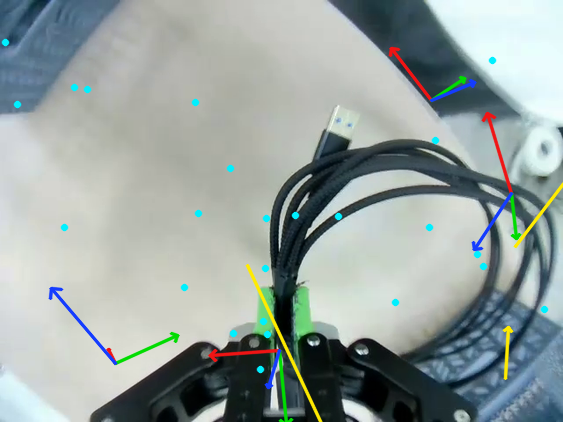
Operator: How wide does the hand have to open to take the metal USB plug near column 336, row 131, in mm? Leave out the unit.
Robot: 12
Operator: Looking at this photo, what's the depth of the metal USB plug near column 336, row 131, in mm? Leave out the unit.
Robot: 131
